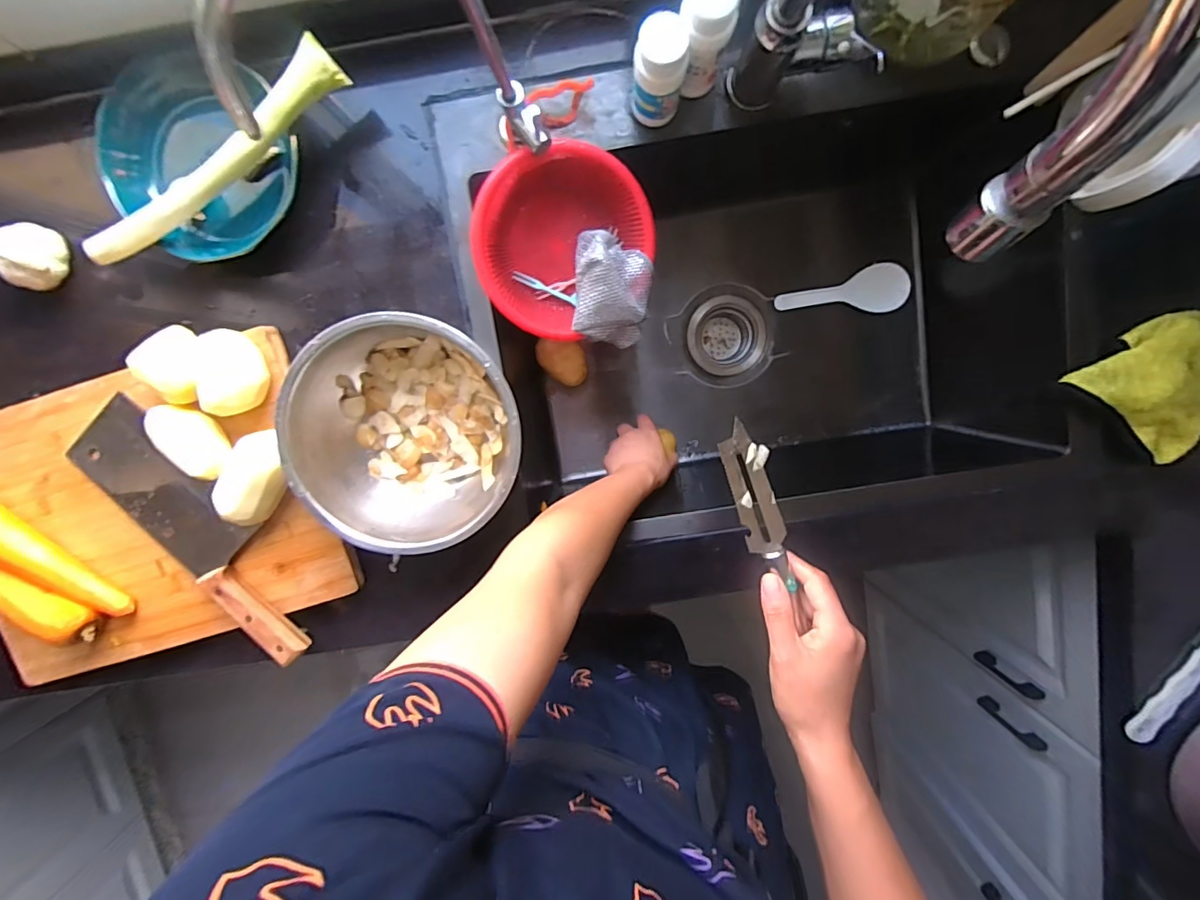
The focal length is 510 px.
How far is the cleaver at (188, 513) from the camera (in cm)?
47.5
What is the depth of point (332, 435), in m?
0.426
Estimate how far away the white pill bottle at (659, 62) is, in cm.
42.4
